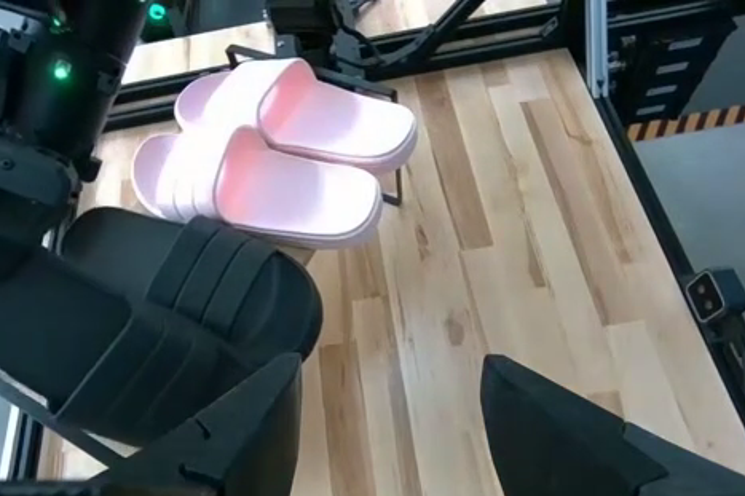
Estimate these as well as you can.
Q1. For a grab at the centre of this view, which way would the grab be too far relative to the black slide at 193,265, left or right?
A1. right

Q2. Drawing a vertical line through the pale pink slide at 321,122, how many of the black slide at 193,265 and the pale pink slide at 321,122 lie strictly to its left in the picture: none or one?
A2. one

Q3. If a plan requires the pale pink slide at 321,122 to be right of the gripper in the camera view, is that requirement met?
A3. no

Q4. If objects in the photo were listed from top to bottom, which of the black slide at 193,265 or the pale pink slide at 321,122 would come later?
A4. the black slide

